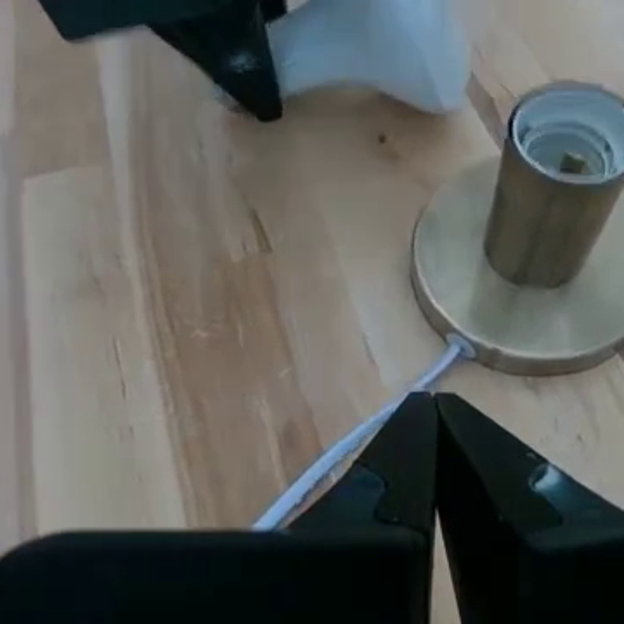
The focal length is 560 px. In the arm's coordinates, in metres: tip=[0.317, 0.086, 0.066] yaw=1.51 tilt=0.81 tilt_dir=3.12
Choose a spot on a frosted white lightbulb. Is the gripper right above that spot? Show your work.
Frosted white lightbulb: pixel (385, 44)
Spot straight below the gripper: (420, 483)
Gap right in the picture ≈ -0.012 m
Gap up in the picture ≈ 0.174 m
Picture right, in the arm's axes = (cos(yaw), sin(yaw)) = (cos(1.51), sin(1.51)) = (0.061, 0.998)
Picture up, in the arm's axes = (-sin(yaw), cos(yaw)) = (-0.998, 0.061)
Move = gap right × picture right + gap up × picture up = -0.012 × (0.061, 0.998) + 0.174 × (-0.998, 0.061) = (-0.174, -0.001) m
Target = tip + move = (0.317, 0.086) + (-0.174, -0.001) = (0.143, 0.085) m
Length of the move = √((-0.174)² + (-0.001)²) = 0.174 m
Lined up (within 0.02 m)? 0.174 ≥ 0.02, so no
